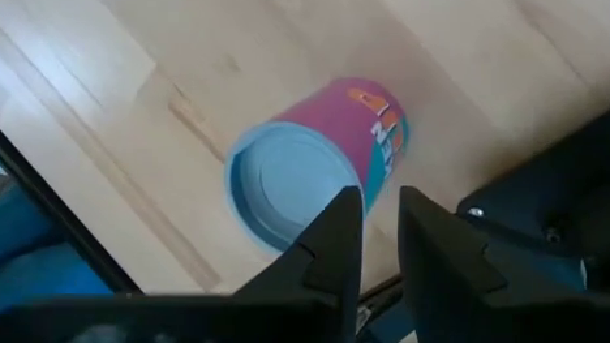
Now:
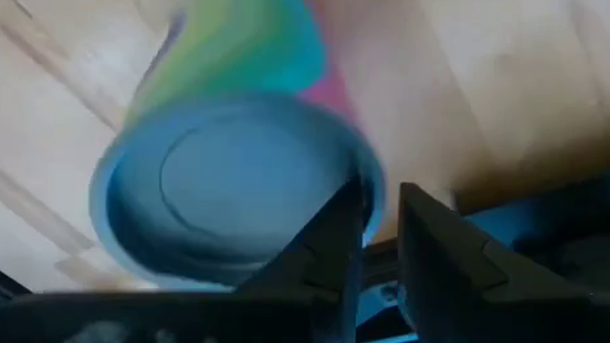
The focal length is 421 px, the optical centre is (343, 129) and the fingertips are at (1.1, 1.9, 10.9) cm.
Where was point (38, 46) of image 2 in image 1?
[189, 116]
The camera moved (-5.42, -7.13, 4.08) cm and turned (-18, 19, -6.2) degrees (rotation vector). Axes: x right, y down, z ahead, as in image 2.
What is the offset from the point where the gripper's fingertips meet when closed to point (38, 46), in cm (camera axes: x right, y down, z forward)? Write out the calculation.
In image 1: (189, 116)
Lens distortion: small
With the camera's turn undone = (189, 116) rotated by (18, -19, 6.2) degrees = (-10, -74)
Disparity in y = -74 − 46 = -120 px
Pixels from centre = -74 − 129 = -203 px
Depth = (focal length × move down − pixels from centre × move ahead) ÷ disparity = (421 × (-7.13) − (-203) × 4.08) ÷ (-120) = (-3001.73 − (-828.24)) ÷ (-120) = -2173.49 ÷ (-120) = 18.1 cm
Right of the camera ≈ -13.3 cm
Down from the camera ≈ -3.6 cm
From the fingertips = (right, down, depth) − fingertips = (-13.3, -3.6, 18.1) − (1.1, 1.9, 10.9) = (-14.4, -5.5, 7.2) cm
Would closing now pinch that exact spot? no
